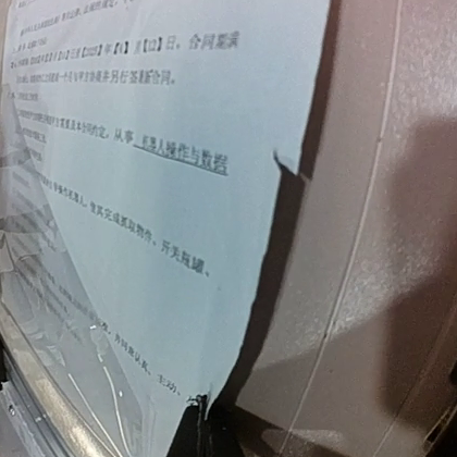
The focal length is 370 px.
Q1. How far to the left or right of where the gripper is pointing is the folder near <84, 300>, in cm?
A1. From here, 4.6 cm to the left.

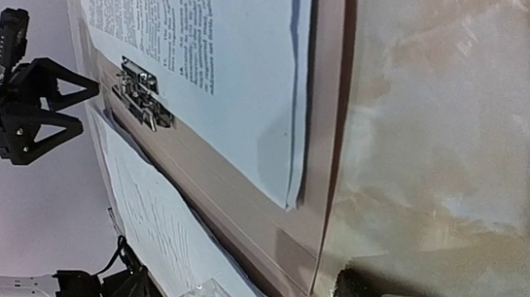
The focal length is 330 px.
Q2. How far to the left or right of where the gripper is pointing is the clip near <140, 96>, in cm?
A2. From here, 6.7 cm to the left.

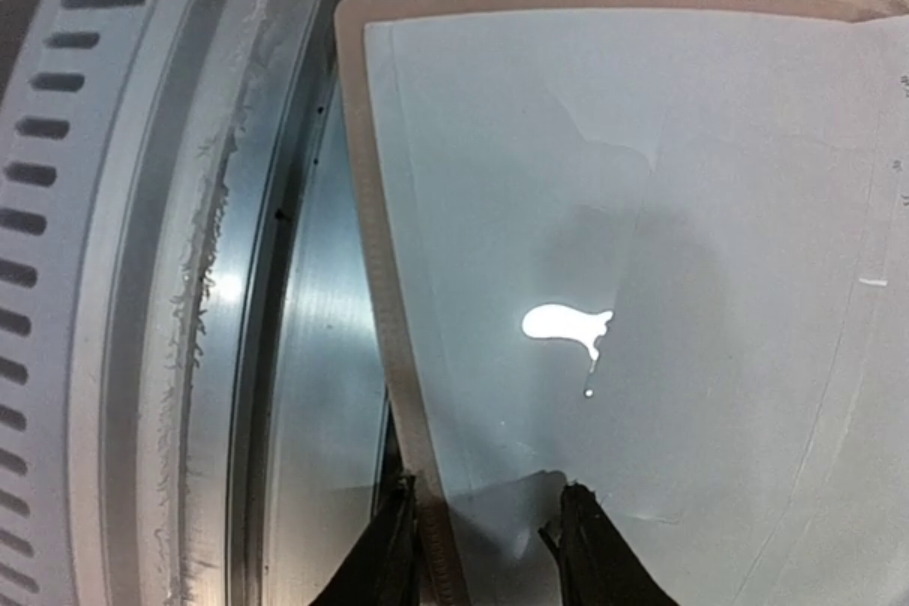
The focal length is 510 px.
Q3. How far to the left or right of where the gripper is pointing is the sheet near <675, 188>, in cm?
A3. From here, 4.0 cm to the right.

